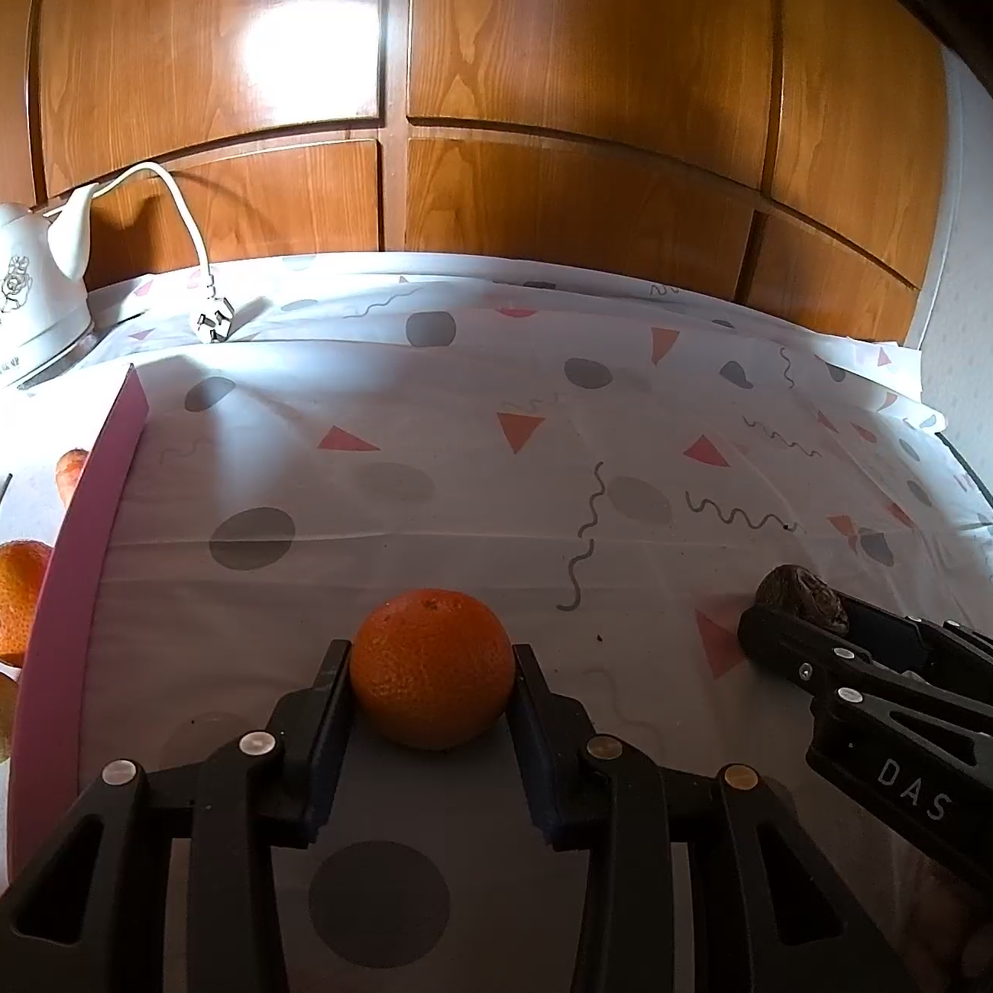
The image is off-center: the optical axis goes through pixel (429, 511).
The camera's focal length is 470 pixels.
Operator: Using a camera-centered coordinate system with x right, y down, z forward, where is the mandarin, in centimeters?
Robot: (0.1, 2.8, 9.5)
